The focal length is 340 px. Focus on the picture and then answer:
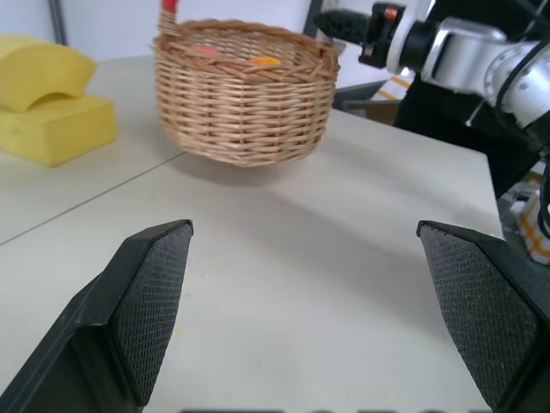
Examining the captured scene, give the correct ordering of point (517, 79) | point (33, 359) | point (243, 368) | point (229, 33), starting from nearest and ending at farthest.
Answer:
point (33, 359), point (243, 368), point (517, 79), point (229, 33)

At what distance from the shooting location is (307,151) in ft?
1.205

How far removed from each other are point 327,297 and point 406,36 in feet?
0.850

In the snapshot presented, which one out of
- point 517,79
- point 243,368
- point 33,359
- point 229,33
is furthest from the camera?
point 229,33

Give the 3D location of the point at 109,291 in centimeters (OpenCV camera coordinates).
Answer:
(-3.1, 1.6, 6.3)

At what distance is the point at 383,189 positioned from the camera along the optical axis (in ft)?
1.440

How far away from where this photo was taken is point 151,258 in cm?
7.3

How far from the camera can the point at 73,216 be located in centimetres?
30.0

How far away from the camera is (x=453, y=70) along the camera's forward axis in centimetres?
31.6

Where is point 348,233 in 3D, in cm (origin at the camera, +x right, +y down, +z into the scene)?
(7.4, 2.6, 34.1)

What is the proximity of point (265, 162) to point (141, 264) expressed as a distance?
0.276 meters

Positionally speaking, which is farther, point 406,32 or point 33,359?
point 406,32

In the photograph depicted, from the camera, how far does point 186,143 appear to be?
1.121ft

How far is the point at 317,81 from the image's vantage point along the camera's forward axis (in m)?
0.321

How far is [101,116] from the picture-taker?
39.8 cm

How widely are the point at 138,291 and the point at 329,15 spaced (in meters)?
0.373

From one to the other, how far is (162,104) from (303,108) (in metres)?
0.142

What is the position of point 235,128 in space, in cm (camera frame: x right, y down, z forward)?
(-3.6, -7.3, 31.4)

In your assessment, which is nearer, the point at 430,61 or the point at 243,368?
the point at 243,368

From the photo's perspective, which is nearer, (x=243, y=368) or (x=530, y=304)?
(x=530, y=304)

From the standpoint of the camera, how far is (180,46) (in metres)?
0.304

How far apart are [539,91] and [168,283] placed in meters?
0.334

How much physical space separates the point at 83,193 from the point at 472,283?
13.59 inches
